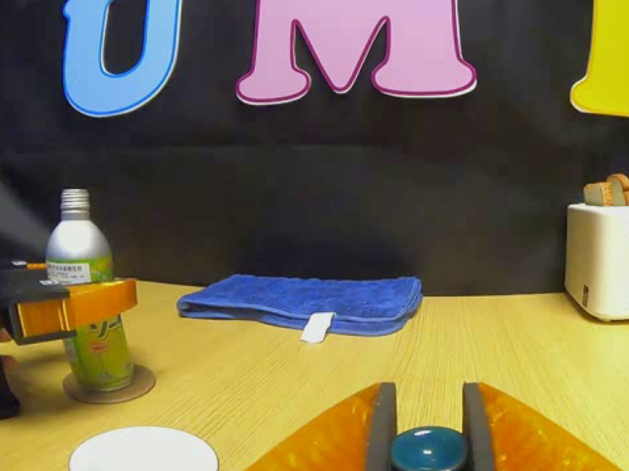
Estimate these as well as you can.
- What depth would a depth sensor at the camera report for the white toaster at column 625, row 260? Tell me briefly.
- It's 40.5 centimetres away.
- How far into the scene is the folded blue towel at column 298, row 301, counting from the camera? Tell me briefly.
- 63.7 centimetres from the camera.
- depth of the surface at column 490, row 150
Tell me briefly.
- 58.5 centimetres.
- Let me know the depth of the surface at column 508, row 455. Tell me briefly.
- It's 8.6 centimetres away.
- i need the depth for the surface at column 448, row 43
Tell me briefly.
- Estimated at 53.8 centimetres.
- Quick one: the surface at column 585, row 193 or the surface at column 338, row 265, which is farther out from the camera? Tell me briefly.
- Probably the surface at column 338, row 265.
